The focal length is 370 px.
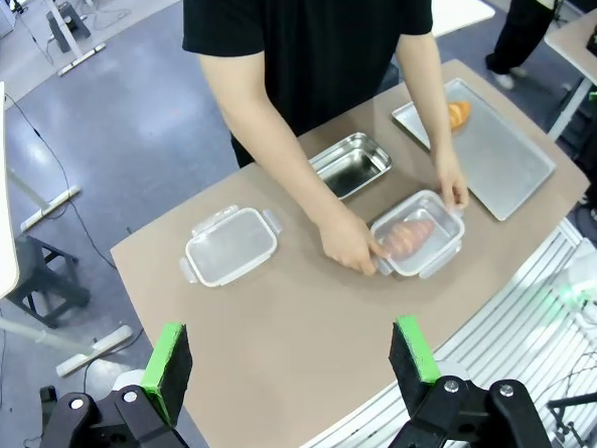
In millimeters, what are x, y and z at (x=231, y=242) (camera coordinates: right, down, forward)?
(-147, 40, 789)

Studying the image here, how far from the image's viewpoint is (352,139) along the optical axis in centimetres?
85.7

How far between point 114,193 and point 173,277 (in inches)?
58.31

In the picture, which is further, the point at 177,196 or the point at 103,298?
the point at 177,196

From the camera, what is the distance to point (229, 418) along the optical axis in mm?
627

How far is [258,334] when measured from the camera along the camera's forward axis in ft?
2.303

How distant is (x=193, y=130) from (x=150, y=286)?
159.2cm

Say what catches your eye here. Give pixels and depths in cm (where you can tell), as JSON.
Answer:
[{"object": "dark stool", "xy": [42, 273], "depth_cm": 136.9}, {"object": "brown tabletop", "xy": [270, 333], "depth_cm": 70.1}, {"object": "clear spare lid", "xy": [230, 245]}, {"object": "grey floor", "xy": [121, 111], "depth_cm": 228.0}]

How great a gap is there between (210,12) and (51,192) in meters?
2.088

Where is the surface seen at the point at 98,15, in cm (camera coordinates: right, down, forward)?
(-214.7, -226.2, 307.0)

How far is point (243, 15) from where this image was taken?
0.538 meters

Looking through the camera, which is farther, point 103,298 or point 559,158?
point 103,298

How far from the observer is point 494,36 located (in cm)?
253.4

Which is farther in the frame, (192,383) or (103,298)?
(103,298)

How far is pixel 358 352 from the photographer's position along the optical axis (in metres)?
0.678

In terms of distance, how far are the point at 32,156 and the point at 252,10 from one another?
8.178 ft

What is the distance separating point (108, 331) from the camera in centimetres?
162.0

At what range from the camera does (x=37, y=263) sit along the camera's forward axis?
4.447ft
